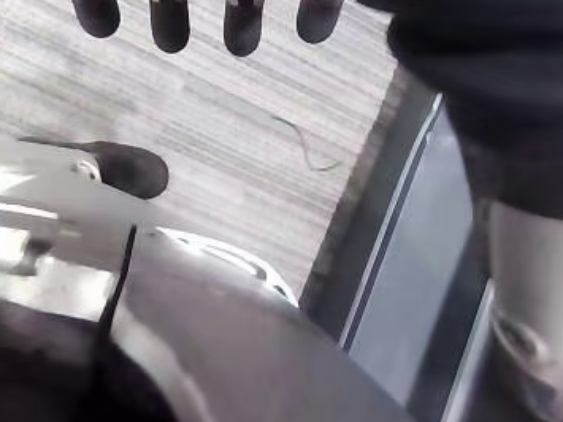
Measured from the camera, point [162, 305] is 11.3 cm away.
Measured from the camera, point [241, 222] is 61.7 cm away.
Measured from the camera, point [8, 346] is 9.6 cm away.
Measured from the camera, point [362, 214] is 61.7 cm away.
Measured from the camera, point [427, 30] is 6.6 cm away.
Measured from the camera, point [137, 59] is 54.6 cm away.
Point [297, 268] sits 65.0 cm from the camera.
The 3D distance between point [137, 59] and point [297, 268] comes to 33.6 cm.
